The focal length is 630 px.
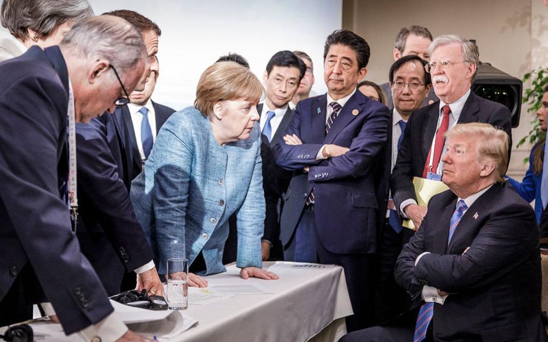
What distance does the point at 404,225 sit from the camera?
3020mm

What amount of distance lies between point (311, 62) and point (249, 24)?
0.71 metres

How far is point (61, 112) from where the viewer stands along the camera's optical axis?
129 cm

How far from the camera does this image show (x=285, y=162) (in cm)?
318

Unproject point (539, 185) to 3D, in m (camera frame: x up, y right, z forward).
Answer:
(-0.10, 1.77, 4.19)

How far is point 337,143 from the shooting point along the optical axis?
3.18 m

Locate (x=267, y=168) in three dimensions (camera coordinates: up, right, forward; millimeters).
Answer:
(14, -37, 3340)

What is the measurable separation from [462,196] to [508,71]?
4.07 metres

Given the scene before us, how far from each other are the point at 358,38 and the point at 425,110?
0.59 m

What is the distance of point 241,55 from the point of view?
412 centimetres

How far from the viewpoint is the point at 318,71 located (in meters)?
5.20

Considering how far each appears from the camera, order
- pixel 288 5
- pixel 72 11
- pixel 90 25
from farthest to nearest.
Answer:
pixel 288 5, pixel 72 11, pixel 90 25

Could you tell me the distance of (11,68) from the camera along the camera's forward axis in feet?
4.12

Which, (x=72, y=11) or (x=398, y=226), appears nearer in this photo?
(x=72, y=11)

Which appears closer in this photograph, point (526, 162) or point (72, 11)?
point (72, 11)

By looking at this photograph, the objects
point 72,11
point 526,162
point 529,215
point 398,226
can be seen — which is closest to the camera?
point 72,11

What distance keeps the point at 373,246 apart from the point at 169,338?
1.78 metres

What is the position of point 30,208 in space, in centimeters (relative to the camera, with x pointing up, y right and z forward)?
(-7, -46, 118)

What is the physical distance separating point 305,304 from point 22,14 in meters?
1.35

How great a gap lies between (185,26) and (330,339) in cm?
200

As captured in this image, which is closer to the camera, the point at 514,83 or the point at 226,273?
the point at 226,273

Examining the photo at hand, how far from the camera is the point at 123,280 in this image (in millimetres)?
2398

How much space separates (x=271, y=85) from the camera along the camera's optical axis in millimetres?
3908
